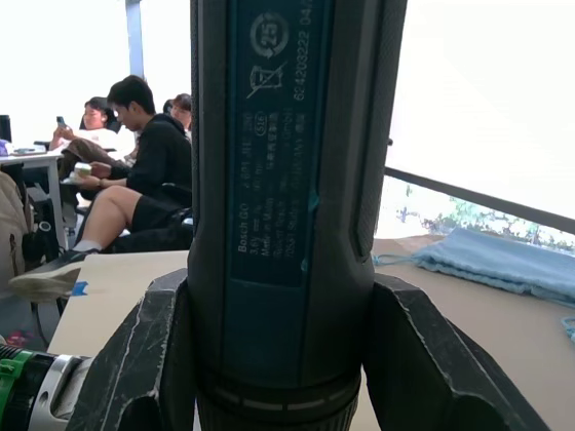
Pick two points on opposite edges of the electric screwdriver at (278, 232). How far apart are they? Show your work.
Actual size: about 3.1 cm
Edge pixels: (195, 231), (372, 234)
Size in pixels = sqrt((372 - 195)^2 + (234 - 231)^2) = 177 px
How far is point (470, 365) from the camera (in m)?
0.060
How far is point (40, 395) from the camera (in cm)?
22.7
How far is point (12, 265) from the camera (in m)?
1.222
